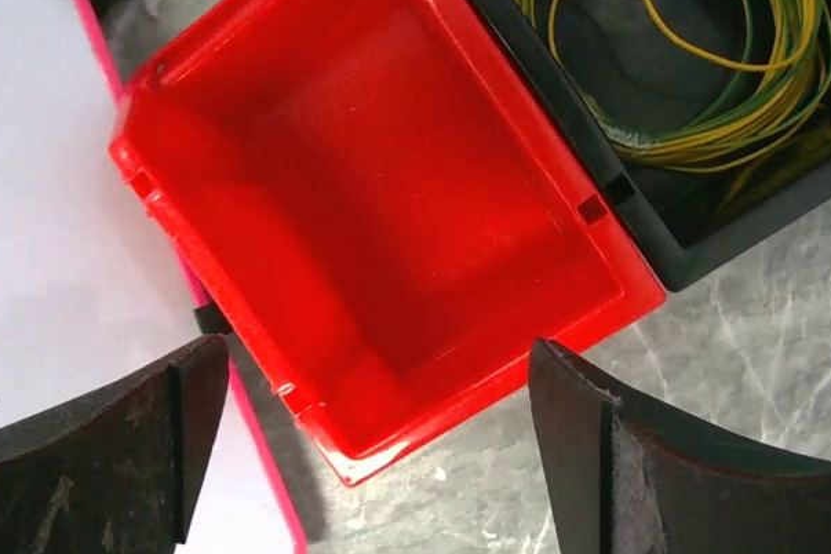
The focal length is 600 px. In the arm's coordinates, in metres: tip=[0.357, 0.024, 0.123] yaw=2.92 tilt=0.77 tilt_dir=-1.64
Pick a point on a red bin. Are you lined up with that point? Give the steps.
Red bin: at (383, 197)
Going straight down, the gripper lands at: (427, 291)
Error right in the picture ~ -0.019 m
Error up in the picture ~ 0.041 m
Picture right, in the arm's axes = (cos(yaw), sin(yaw)) = (cos(2.92), sin(2.92)) = (-0.976, 0.220)
Picture up, in the arm's axes = (-sin(yaw), cos(yaw)) = (-0.220, -0.976)
Move = error right * picture right + error up * picture up = -0.019 * (-0.976, 0.220) + 0.041 * (-0.220, -0.976) = (0.010, -0.044) m
Goal = tip + move = (0.357, 0.024) + (0.010, -0.044) = (0.367, -0.020) m
Length of the move = sqrt(0.010**2 + (-0.044)**2) = 0.045 m
Lined up (within 0.02 m)? 0.045 >= 0.02, so no
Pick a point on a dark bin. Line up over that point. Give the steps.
Dark bin: at (700, 101)
Going straight down, the gripper lands at: (427, 291)
Error right in the picture ~ 0.109 m
Error up in the picture ~ 0.078 m
Picture right, in the arm's axes = (cos(yaw), sin(yaw)) = (cos(2.92), sin(2.92)) = (-0.976, 0.220)
Picture up, in the arm's axes = (-sin(yaw), cos(yaw)) = (-0.220, -0.976)
Move = error right * picture right + error up * picture up = 0.109 * (-0.976, 0.220) + 0.078 * (-0.220, -0.976) = (-0.124, -0.052) m
Goal = tip + move = (0.357, 0.024) + (-0.124, -0.052) = (0.233, -0.028) m
Length of the move = sqrt((-0.124)**2 + (-0.052)**2) = 0.134 m
Lined up before the move (within 0.02 m)? 0.134 >= 0.02, so no
